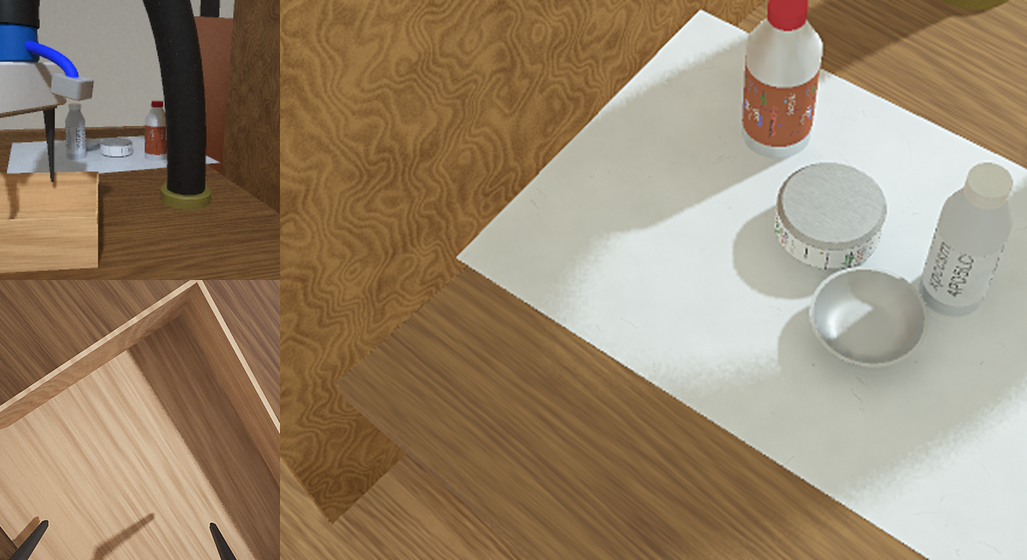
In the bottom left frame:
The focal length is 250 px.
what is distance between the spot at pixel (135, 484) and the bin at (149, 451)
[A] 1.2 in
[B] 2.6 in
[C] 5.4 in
A

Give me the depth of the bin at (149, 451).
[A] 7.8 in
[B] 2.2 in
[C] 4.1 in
A

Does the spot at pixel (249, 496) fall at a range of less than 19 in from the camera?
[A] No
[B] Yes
B

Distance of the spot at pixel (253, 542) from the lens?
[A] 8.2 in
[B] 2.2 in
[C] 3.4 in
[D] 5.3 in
A

